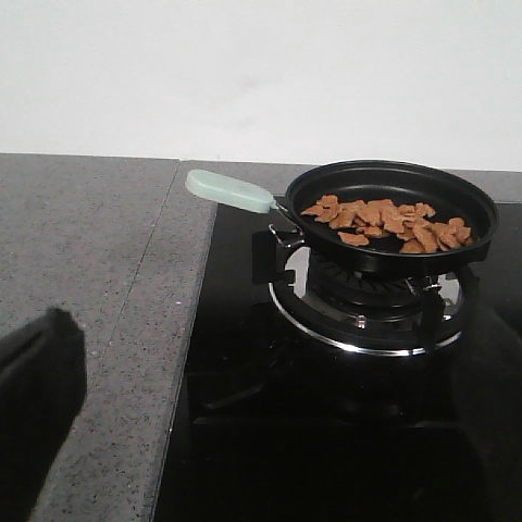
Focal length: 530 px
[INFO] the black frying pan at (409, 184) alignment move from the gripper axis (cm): 11.8 to the right, then 5.2 down
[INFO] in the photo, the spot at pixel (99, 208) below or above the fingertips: above
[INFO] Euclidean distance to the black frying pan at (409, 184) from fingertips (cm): 39.6
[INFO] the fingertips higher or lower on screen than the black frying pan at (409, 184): lower
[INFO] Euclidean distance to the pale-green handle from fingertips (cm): 26.8
